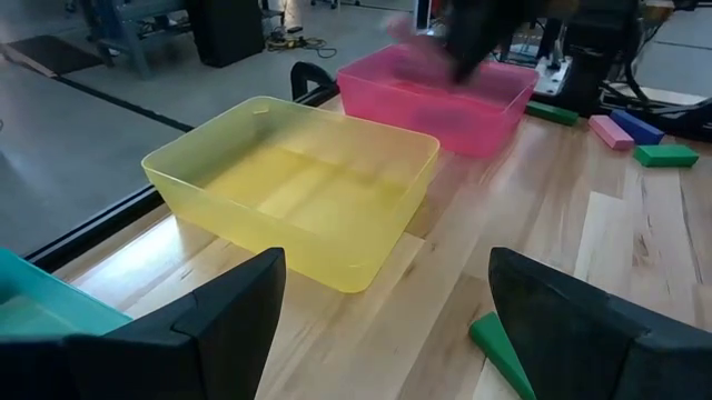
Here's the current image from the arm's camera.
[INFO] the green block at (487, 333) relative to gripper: Right: 8.5 centimetres, then down: 12.7 centimetres, then forward: 12.1 centimetres
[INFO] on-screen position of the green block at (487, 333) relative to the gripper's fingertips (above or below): Below
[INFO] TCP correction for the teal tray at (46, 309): Left: 26.9 centimetres, then down: 12.8 centimetres
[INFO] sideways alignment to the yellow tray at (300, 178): Left: 8.1 centimetres
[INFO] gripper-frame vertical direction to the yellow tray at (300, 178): Down
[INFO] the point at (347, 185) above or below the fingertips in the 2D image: Above
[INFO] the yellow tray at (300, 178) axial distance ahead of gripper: 32.7 centimetres
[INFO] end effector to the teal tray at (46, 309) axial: 15.0 centimetres
